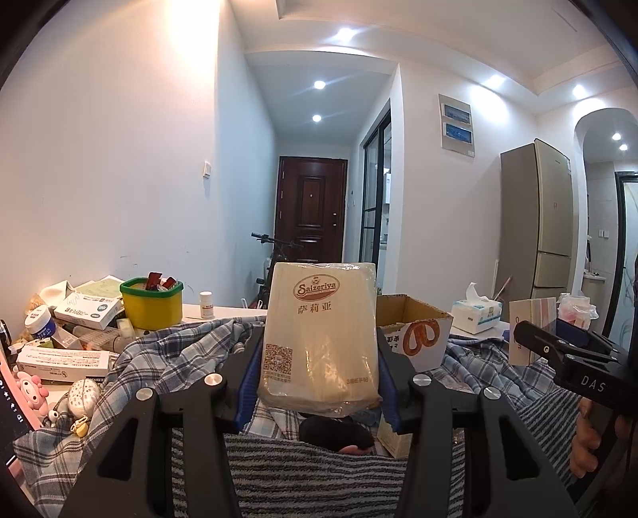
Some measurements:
The actual distance between the surface at (x=469, y=387) and the surface at (x=345, y=88) is close to 9 ft.
Along the camera's viewing axis, the surface at (x=312, y=206) is 14 ft out.
The camera is separated from the surface at (x=209, y=285) by 5 ft.
